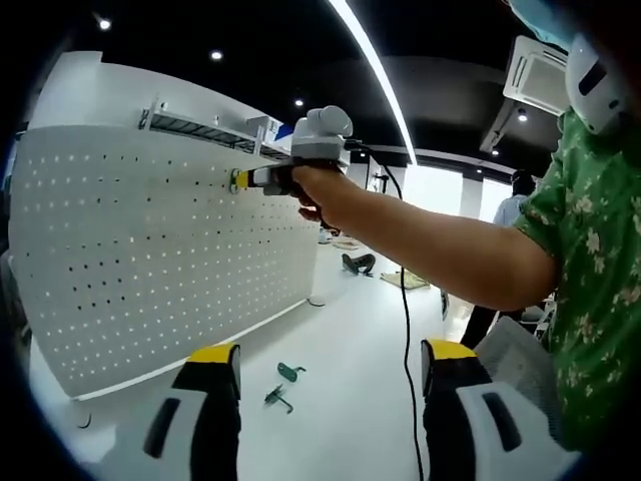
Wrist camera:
(1) Identify the one closer to the camera: the spot at 380,79 or the spot at 356,270.
Solution: the spot at 356,270
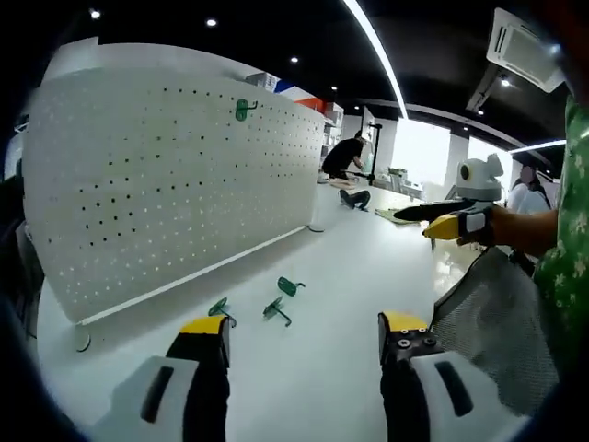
(2) Identify the one closer to the camera: the spot at 328,192 or the spot at 350,106.
Solution: the spot at 328,192
